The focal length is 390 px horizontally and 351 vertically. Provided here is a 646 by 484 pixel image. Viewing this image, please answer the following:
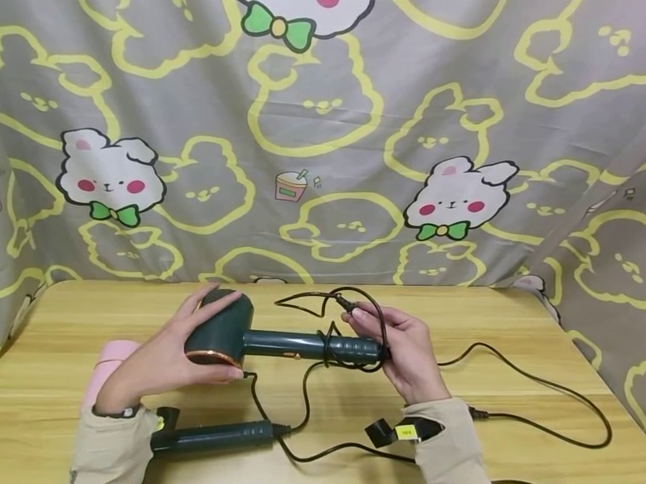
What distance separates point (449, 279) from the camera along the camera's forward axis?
0.839 meters

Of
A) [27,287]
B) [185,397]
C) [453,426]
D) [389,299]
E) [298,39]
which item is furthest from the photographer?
[389,299]

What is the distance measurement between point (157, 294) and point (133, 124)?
376 mm

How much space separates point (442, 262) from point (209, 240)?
1.552 ft

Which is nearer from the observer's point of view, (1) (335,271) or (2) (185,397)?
(2) (185,397)

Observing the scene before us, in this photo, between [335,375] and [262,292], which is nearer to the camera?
[335,375]

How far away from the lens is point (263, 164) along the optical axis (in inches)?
24.76

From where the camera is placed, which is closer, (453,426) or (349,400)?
(453,426)

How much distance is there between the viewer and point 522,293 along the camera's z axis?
2.855 ft

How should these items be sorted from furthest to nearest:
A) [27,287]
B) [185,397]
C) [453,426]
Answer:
[27,287] → [185,397] → [453,426]

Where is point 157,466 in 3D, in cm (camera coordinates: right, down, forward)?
(-21.3, 31.9, 49.0)

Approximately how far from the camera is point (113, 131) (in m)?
0.558

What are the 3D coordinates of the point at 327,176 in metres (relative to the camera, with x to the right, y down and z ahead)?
(0.007, -0.122, 0.642)

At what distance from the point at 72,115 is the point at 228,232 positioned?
1.041 ft

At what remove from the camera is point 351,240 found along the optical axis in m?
0.746

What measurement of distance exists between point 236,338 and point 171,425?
13.0 centimetres

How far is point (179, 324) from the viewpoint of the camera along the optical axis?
0.441 m

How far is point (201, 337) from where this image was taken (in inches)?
17.87

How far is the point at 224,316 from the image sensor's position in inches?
19.14

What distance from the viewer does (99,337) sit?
2.126ft

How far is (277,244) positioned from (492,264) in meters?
0.443

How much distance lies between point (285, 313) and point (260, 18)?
0.526m

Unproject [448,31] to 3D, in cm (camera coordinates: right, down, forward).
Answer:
(17.2, -32.2, 53.4)
